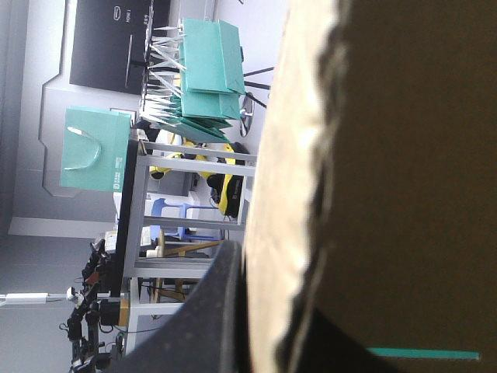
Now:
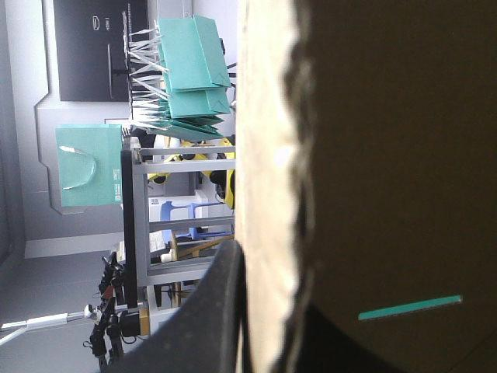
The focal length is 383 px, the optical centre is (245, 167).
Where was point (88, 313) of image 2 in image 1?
[70, 296]
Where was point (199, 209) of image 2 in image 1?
[191, 211]
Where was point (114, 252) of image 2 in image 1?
[103, 240]
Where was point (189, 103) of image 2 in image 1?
[202, 104]
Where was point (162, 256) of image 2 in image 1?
[148, 251]
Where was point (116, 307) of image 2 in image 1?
[98, 294]
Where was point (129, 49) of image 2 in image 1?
[151, 43]
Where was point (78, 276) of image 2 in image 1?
[58, 259]
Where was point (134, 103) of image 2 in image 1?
[147, 96]
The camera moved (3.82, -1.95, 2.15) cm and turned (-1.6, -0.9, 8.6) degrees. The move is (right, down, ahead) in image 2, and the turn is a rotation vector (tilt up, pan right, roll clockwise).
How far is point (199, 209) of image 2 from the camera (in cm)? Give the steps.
Same point in image 1: (191, 211)
Lens distortion: small
Corrected for the turn = (191, 211) rotated by (1.6, 0.9, -8.6) degrees = (204, 207)
Parallax in x = 204 - 199 = 5 px, too small to triangulate
Estimated depth ~ 374.4 cm
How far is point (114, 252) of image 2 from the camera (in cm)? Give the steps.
Same point in image 1: (103, 240)
Lens distortion: small
Corrected for the turn = (103, 240) rotated by (1.6, 0.9, -8.6) degrees = (122, 248)
Parallax in x = 122 - 114 = 8 px, too small to triangulate
Estimated depth ~ 230.2 cm
